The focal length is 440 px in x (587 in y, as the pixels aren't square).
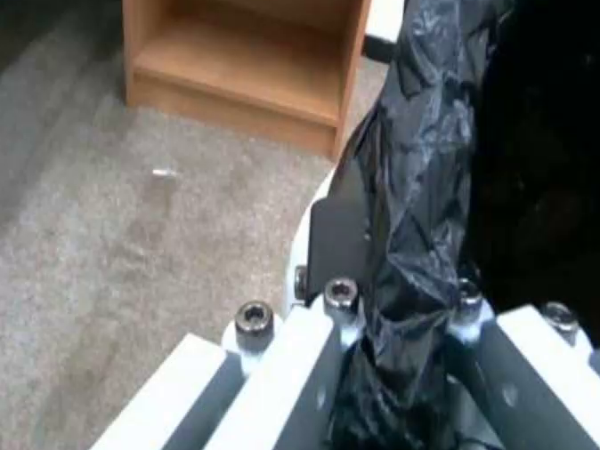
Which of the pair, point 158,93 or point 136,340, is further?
point 158,93

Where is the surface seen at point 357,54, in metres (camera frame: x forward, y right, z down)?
(0.713, 0.097, -0.215)

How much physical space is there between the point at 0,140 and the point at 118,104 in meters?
0.180

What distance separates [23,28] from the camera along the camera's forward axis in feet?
2.890

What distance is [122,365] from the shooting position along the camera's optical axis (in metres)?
0.518

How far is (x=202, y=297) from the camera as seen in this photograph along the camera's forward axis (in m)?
0.587

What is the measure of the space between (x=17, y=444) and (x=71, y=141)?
0.379 m

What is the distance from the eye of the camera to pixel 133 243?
24.36 inches

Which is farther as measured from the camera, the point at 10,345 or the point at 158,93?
the point at 158,93

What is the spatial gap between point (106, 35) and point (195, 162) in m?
0.367

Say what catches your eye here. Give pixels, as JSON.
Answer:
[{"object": "liner", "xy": [415, 164]}]

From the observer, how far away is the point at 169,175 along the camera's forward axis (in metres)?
0.708

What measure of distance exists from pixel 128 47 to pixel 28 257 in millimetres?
307

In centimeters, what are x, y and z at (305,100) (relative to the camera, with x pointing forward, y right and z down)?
(78.8, 1.2, -17.2)

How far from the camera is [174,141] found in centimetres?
76.0

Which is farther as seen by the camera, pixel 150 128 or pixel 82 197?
pixel 150 128

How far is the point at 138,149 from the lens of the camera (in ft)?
2.401

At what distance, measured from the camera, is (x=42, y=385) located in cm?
48.9
